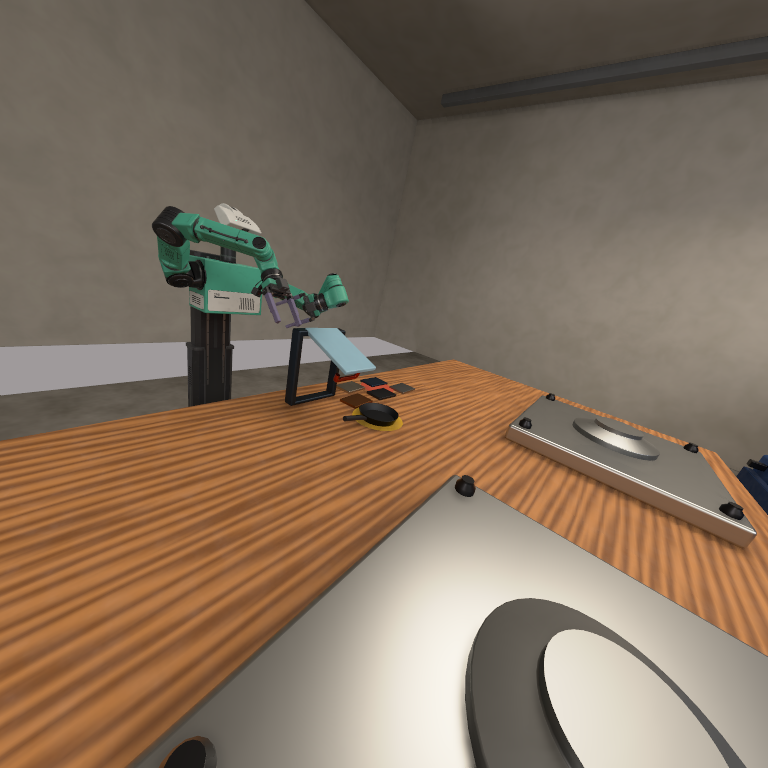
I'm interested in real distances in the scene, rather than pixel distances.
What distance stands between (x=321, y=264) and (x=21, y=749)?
18.483 feet

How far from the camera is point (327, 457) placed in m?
0.99

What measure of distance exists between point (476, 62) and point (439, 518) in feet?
19.36

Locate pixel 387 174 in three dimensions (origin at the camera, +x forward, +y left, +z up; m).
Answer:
(5.734, -0.067, 4.035)

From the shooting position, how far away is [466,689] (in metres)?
0.41

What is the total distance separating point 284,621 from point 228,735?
0.19 metres

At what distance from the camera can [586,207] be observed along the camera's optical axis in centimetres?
443.9

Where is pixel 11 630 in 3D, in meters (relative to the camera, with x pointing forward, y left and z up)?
(0.434, 0.543, -0.359)

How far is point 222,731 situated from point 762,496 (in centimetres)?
381.6

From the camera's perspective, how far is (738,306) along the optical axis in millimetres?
3681

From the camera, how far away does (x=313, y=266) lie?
5.20 meters

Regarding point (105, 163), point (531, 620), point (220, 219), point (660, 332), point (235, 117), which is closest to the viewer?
point (531, 620)

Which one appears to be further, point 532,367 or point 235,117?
point 532,367

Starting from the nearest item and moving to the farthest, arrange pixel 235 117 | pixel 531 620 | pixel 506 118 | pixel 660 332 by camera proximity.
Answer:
pixel 531 620 < pixel 235 117 < pixel 660 332 < pixel 506 118

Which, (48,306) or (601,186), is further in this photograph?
(601,186)

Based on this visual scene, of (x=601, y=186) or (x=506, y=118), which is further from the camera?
(x=506, y=118)

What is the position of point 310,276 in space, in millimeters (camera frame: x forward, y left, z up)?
(5229, 1291, 1888)

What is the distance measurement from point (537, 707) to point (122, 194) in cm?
464.6

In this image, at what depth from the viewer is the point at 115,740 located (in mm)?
362

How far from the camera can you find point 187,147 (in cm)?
335.9

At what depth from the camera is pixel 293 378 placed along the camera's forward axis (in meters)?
1.23

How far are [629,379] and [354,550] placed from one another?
5285 mm

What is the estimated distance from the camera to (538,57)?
12.367 ft
